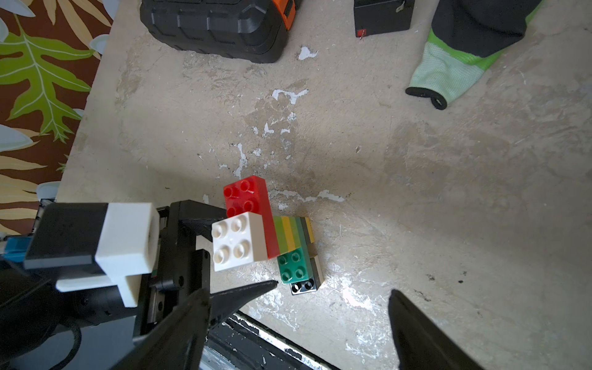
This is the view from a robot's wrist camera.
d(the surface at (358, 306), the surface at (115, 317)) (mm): 245
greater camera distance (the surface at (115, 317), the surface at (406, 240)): surface at (406, 240)
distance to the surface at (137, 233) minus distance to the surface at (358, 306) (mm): -138
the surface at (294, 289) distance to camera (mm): 245
